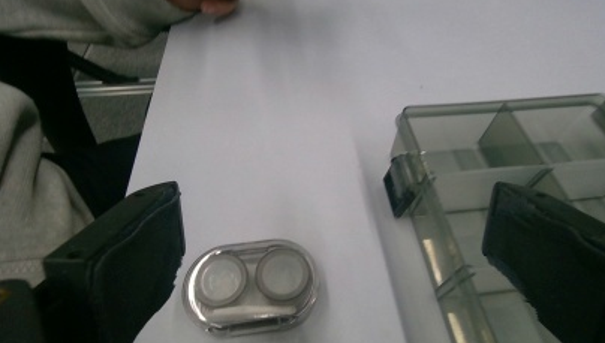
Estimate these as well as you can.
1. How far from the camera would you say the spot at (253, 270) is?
approx. 16.1cm
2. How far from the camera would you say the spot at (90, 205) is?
approx. 28.5cm
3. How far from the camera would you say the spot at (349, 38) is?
approx. 30.2cm
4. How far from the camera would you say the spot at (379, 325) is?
approx. 16.0cm
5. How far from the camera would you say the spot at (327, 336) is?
approx. 15.7cm
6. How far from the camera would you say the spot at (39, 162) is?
approx. 28.7cm
